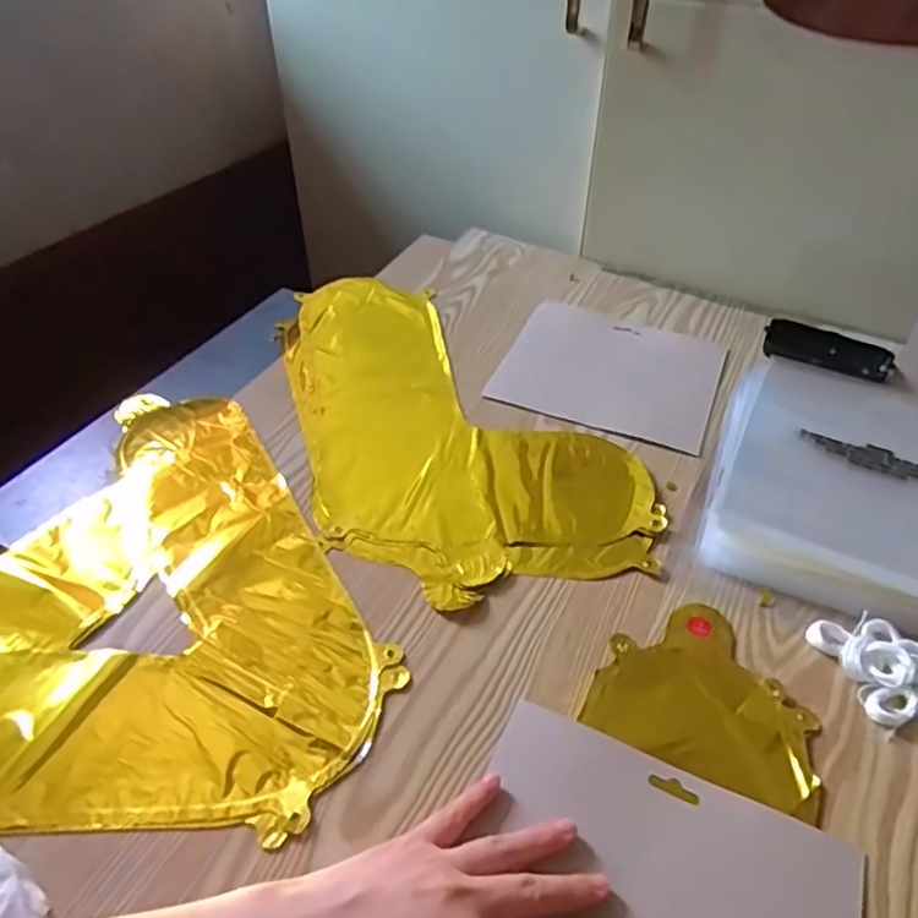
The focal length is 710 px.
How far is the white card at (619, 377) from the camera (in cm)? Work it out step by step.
Edges: (510, 347), (713, 403)
Real size ≈ 19.8 cm
Size in pixels = √((713 − 510)² + (403 − 347)²) = 211 px
Distance from the camera = focal length × real size ÷ size in pixels = 710 × 19.8 ÷ 211 = 66.6 cm
